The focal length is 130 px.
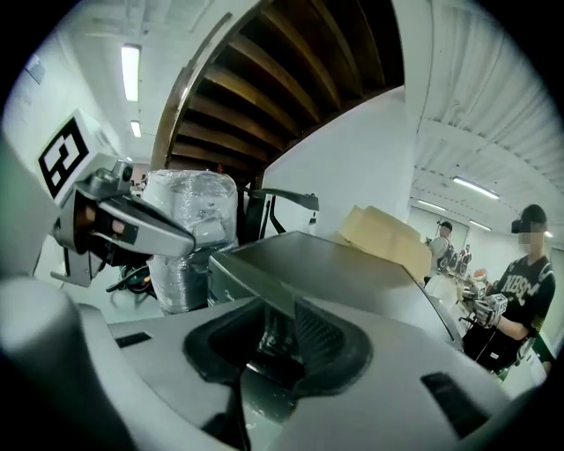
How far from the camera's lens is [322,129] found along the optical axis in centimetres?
123.9

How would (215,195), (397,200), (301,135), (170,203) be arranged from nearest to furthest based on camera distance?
(170,203) → (215,195) → (397,200) → (301,135)

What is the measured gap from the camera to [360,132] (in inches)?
40.88

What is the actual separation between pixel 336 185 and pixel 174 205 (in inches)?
52.85

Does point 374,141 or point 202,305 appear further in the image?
point 374,141

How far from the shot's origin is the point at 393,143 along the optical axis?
90.3 cm

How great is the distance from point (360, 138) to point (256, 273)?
4.971 feet

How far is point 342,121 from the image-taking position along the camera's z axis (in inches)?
43.47

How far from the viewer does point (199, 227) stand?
2.121 ft

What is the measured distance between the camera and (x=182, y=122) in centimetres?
79.6

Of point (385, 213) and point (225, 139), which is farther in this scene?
point (225, 139)

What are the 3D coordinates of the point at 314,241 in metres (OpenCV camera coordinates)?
(0.140, 0.055, 0.587)

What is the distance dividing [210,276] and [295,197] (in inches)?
35.41

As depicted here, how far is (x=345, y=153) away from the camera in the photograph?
116.9 centimetres

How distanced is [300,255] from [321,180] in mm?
1198

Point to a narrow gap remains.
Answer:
(286, 339)

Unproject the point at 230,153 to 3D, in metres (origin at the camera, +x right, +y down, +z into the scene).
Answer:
(-0.638, -0.926, 1.427)

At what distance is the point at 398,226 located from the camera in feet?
2.326
